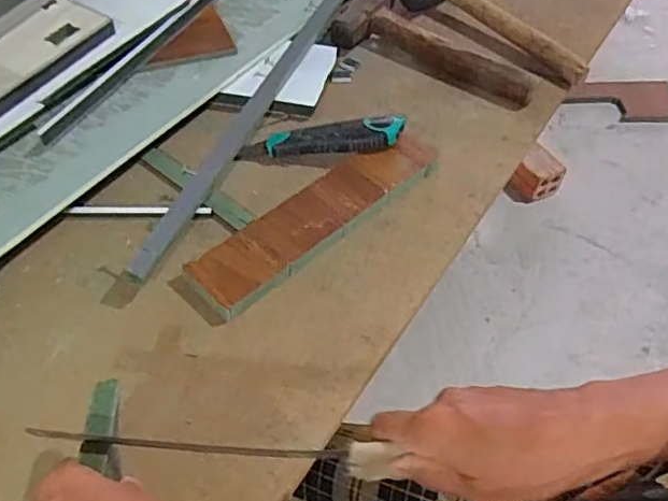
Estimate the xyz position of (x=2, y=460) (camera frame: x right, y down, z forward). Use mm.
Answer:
(-227, 144, 428)

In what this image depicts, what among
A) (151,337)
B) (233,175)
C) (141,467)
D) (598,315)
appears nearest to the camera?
(141,467)

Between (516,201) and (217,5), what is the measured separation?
837mm

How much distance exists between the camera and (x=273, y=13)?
731 mm

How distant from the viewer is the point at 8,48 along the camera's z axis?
578 mm

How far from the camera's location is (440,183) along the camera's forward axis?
0.617m

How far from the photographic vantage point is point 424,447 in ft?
1.134

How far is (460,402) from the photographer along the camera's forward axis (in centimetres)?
35.3

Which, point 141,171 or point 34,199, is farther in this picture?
point 141,171

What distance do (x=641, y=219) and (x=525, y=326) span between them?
1.319 ft

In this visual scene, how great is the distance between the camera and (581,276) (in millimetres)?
1235

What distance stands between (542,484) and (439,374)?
777mm

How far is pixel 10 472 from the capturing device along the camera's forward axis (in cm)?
42.3

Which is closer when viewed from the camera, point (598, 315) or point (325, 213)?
point (325, 213)

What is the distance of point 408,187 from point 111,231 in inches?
10.86

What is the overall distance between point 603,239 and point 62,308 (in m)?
1.107

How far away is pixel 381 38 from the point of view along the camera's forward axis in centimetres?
73.3

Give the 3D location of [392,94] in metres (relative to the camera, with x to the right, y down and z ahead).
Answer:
(0.064, -0.171, 0.698)

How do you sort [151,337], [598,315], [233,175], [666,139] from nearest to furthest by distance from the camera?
1. [151,337]
2. [233,175]
3. [598,315]
4. [666,139]

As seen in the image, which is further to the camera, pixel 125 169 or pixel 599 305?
pixel 599 305

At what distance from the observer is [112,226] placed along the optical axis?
1.827ft

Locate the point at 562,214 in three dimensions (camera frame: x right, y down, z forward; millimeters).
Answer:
(480, -75, 1333)

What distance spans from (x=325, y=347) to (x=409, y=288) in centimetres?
9.3
